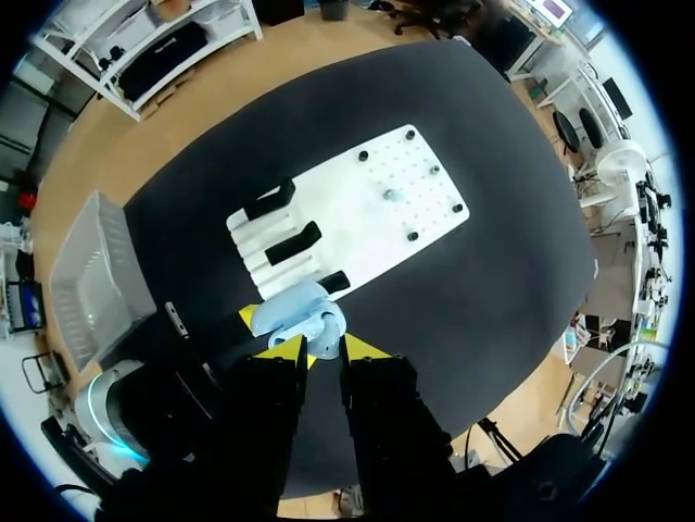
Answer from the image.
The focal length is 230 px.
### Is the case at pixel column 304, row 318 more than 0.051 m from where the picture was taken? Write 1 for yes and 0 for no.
1

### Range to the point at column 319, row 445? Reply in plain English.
From the viewpoint of this photo, the point at column 319, row 445 is 0.265 m away.

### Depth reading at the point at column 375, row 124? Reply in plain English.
Along the camera's viewing axis, the point at column 375, row 124 is 0.290 m out.

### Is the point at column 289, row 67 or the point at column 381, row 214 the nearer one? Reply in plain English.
When the point at column 289, row 67 and the point at column 381, row 214 are compared by distance to the camera, the closer is the point at column 381, row 214.

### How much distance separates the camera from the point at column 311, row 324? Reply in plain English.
From the lens, the point at column 311, row 324 is about 0.115 m away.

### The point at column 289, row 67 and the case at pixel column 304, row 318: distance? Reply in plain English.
From the point at column 289, row 67 to the case at pixel column 304, row 318 it is 1.557 m.

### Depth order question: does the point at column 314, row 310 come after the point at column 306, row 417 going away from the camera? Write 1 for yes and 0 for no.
0

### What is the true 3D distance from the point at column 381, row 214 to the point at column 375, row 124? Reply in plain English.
The 3D distance between the point at column 381, row 214 and the point at column 375, row 124 comes to 0.138 m.

